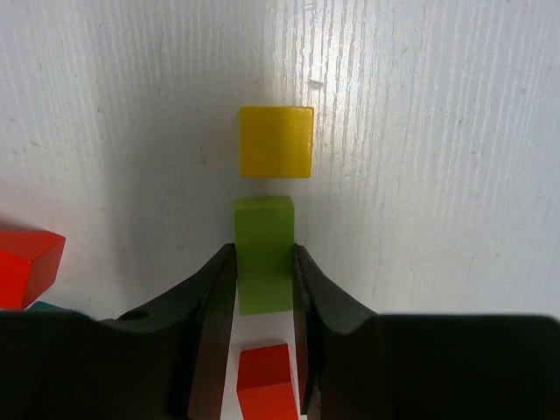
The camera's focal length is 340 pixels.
The yellow cube at pixel 276,133 width? Answer in m.
0.024 metres

How far away from the viewer does the red block at pixel 30,254 sit? Answer in m.
0.132 metres

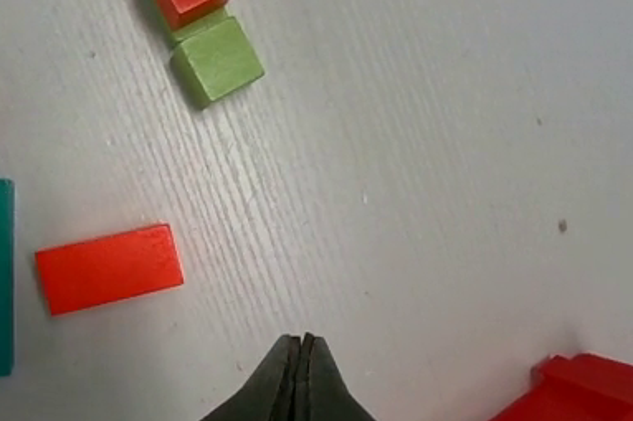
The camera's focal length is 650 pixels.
The light green block at pixel 217,63 width? Answer in m.
0.032 metres

How far away from the viewer does the light green block at pixel 217,63 sit? Answer in m.
0.248 metres

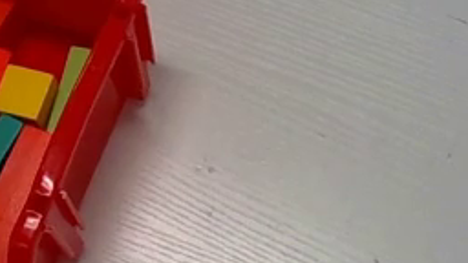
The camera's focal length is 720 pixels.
The small yellow wooden cube at pixel 24,95 width? Answer in m.
0.027 metres

How far away from the viewer does the small yellow wooden cube at pixel 24,95 sit? Answer in m.
0.346 metres

